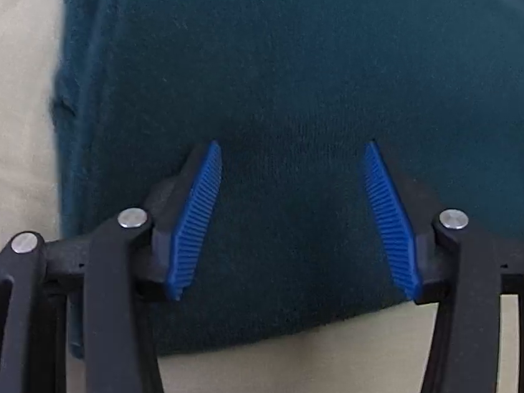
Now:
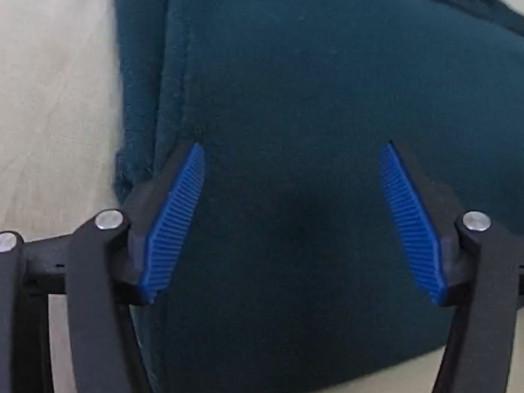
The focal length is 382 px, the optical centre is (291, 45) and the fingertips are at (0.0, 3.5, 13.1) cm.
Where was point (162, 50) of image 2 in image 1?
out of view
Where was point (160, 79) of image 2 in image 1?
[97, 0]
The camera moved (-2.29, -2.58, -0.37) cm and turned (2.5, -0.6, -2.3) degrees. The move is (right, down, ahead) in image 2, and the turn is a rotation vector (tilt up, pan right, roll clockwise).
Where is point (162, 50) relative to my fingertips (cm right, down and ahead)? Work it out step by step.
Same point in image 1: out of view, so can't triangulate
Depth by eye ≈ 14.9 cm
Right of the camera ≈ -5.2 cm
Down from the camera ≈ 0.2 cm
From the fingertips = (right, down, depth) − fingertips = (-5.2, 0.2, 14.9) − (0.0, 3.5, 13.1) = (-5.2, -3.3, 1.8) cm
Between the fingers? no
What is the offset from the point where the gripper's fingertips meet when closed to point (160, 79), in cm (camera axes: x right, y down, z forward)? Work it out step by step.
Same point in image 1: (97, 0)
Lens distortion: too large to triangulate
Depth by eye ≈ 14.0 cm
Right of the camera ≈ -5.0 cm
Down from the camera ≈ 1.3 cm
From the fingertips = (right, down, depth) − fingertips = (-5.0, 1.3, 14.0) − (0.0, 3.5, 13.1) = (-5.0, -2.2, 0.9) cm
Between the fingers? no
